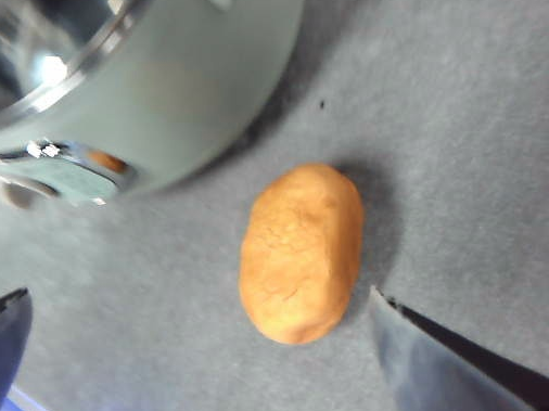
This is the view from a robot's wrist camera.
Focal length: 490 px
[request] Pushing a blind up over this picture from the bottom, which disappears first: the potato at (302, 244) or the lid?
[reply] The potato
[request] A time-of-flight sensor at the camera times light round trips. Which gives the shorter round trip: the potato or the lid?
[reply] The potato
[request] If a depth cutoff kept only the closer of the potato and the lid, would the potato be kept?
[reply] Yes
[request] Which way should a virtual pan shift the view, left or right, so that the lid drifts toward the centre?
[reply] Left
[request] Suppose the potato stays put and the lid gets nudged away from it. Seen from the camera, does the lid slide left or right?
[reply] Left
